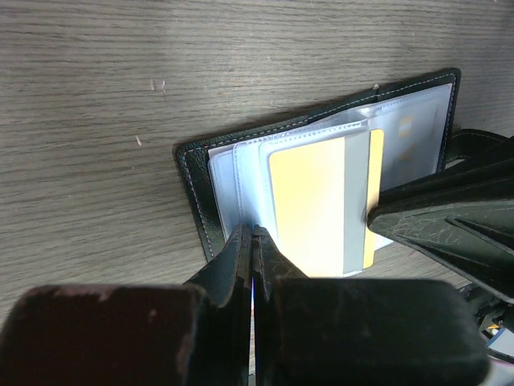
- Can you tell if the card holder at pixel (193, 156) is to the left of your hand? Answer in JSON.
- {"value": true}
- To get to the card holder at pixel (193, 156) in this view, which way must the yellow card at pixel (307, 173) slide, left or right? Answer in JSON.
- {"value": "left"}
